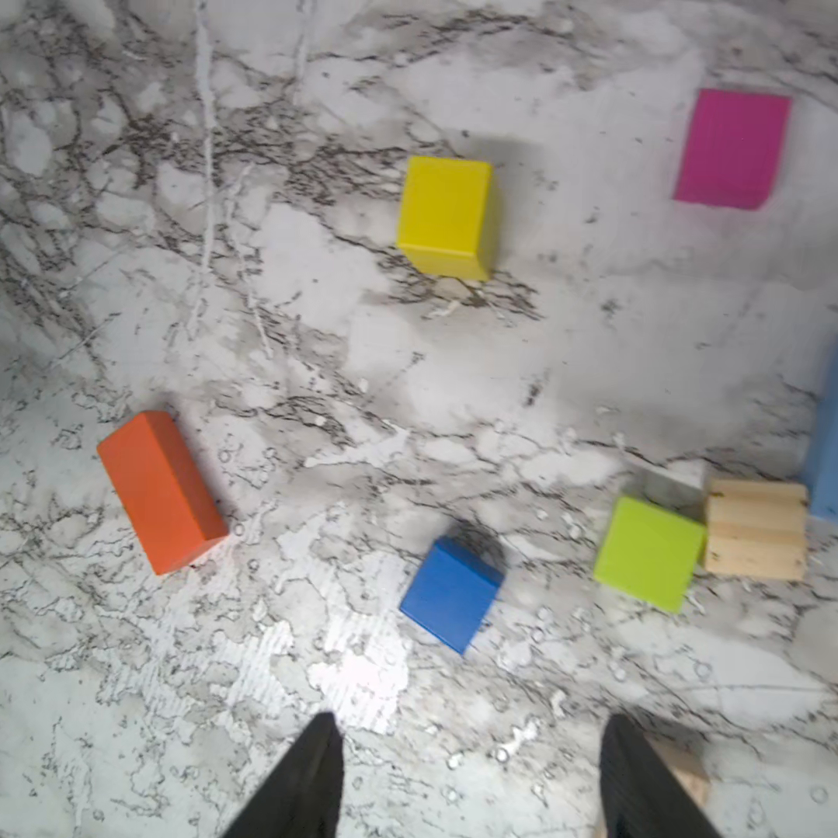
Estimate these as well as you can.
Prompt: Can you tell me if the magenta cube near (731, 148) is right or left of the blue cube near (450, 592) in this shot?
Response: right

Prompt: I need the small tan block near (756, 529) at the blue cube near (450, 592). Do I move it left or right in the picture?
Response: left

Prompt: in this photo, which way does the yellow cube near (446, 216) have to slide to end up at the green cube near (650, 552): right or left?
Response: right

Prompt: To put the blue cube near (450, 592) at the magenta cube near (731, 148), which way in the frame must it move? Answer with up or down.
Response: up

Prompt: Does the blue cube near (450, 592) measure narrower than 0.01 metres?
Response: No.

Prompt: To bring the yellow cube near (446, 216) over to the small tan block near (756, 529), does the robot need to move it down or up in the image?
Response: down

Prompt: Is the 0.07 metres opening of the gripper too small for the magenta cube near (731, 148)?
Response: No.

